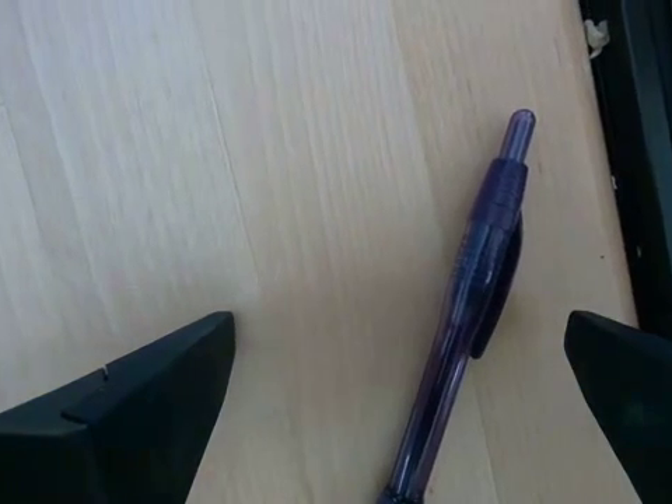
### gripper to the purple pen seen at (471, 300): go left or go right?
right

